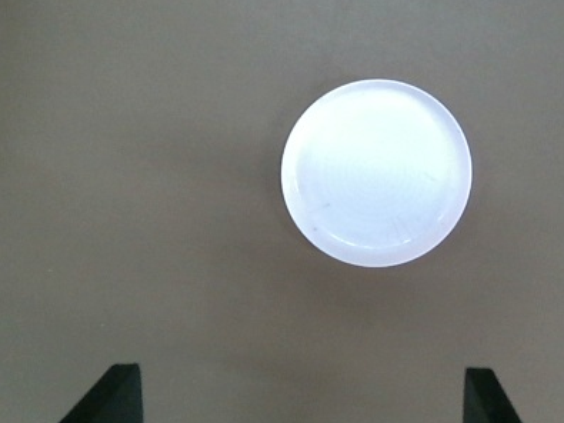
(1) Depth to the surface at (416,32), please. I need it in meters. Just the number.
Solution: 0.508
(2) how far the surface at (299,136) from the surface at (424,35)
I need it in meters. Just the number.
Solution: 0.155
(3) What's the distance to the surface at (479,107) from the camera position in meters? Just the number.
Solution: 0.517
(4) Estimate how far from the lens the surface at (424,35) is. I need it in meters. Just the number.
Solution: 0.507
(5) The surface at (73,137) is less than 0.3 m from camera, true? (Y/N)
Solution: N.
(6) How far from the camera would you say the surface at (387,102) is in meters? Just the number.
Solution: 0.520
